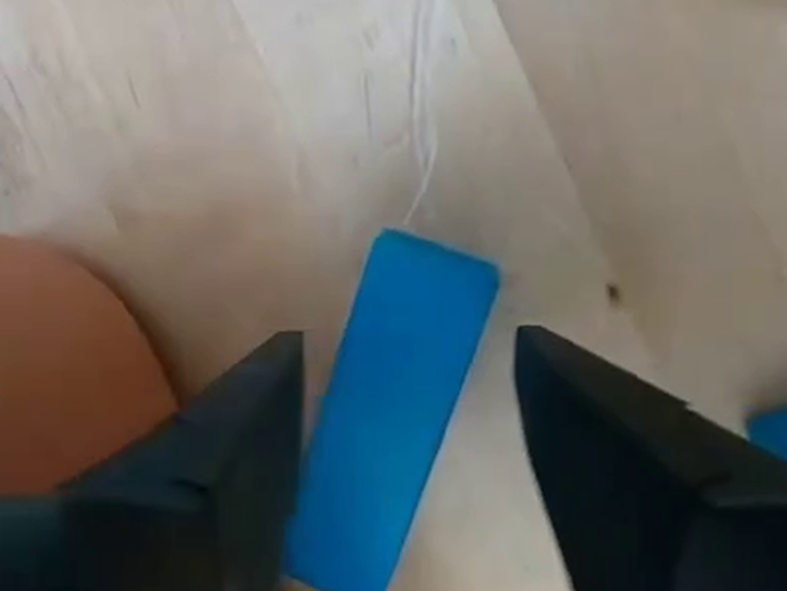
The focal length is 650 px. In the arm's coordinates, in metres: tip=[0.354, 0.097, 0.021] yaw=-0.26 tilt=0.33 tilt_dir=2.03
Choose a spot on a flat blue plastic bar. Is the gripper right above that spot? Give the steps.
Flat blue plastic bar: pixel (398, 408)
Spot straight below the gripper: (422, 348)
Gap right in the picture: about -0.005 m
Gap up in the picture: about -0.012 m
Picture right, in the arm's axes = (cos(yaw), sin(yaw)) = (cos(-0.26), sin(-0.26)) = (0.966, -0.257)
Picture up, in the arm's axes = (-sin(yaw), cos(yaw)) = (0.257, 0.966)
Move = gap right * picture right + gap up * picture up = -0.005 * (0.966, -0.257) + (-0.012) * (0.257, 0.966) = (-0.008, -0.010) m
Target = tip + move = (0.354, 0.097) + (-0.008, -0.010) = (0.346, 0.087) m
Length of the move = sqrt((-0.008)^2 + (-0.010)^2) = 0.013 m
Lined up (within 0.02 m)? 0.013 < 0.02, so yes
